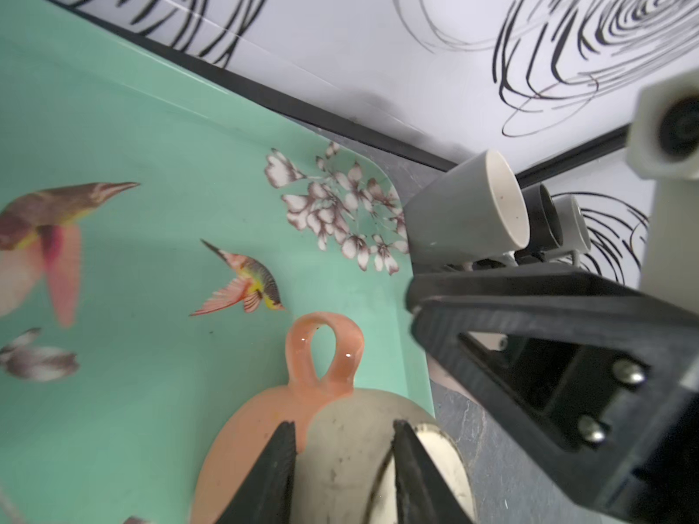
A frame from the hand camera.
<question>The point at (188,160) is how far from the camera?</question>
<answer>6.6 inches</answer>
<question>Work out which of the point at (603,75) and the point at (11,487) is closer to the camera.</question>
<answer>the point at (11,487)</answer>
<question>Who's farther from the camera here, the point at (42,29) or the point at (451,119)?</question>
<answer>the point at (451,119)</answer>
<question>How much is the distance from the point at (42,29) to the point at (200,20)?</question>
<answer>3.8 inches</answer>
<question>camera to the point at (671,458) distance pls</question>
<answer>3.6 inches</answer>
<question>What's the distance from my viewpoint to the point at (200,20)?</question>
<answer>7.8 inches</answer>
